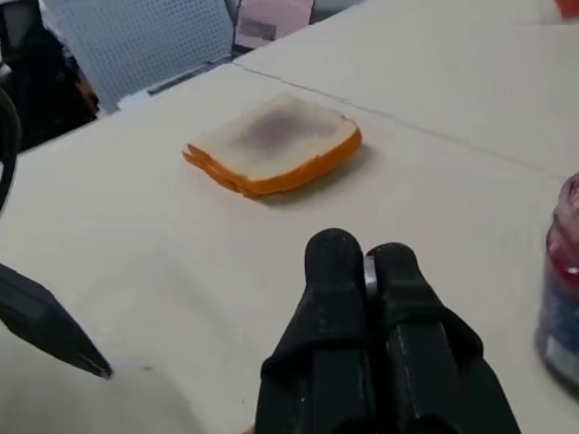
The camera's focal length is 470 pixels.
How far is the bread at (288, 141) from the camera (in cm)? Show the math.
Real size ≈ 10.9 cm
Edges: (216, 179), (340, 114)
Size in pixels = √((340 − 216)² + (179 − 114)²) = 140 px
Distance = focal length × real size / size in pixels = 470 × 10.9 / 140 = 36.6 cm
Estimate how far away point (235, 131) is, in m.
0.383
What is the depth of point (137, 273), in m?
0.303
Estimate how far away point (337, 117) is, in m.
0.359
